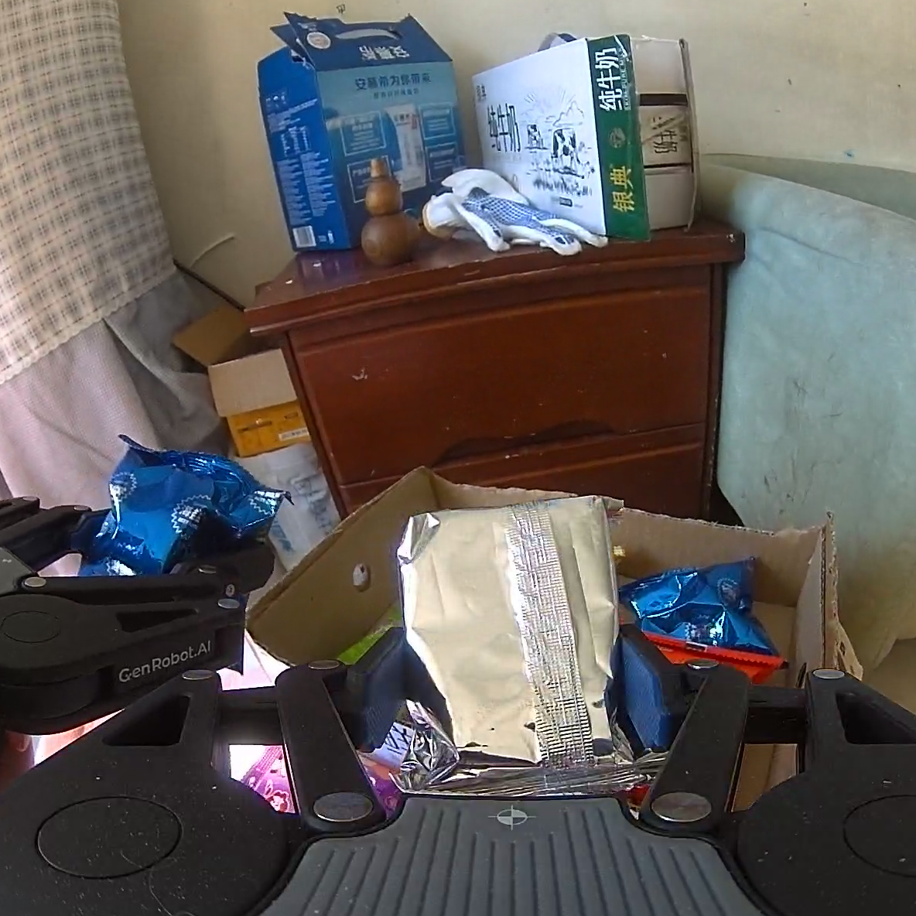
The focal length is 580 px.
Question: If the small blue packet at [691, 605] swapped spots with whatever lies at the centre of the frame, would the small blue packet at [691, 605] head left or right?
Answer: left

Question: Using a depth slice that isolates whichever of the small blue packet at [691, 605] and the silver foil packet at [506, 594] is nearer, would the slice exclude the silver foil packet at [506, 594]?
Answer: no

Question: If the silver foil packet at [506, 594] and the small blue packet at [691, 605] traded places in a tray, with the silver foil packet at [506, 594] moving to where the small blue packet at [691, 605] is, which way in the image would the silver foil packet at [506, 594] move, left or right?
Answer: right

